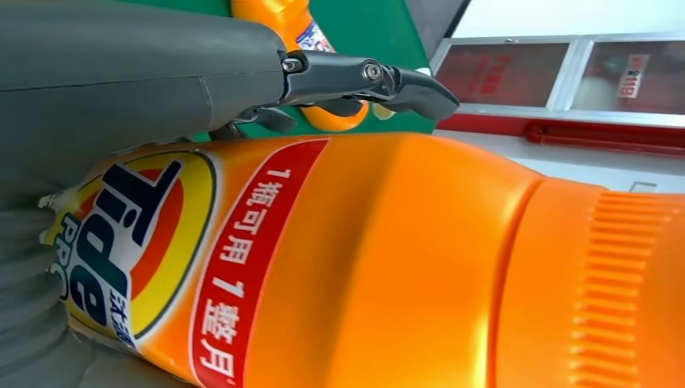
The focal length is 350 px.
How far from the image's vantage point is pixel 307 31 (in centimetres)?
43.7

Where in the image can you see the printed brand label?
[132,250]
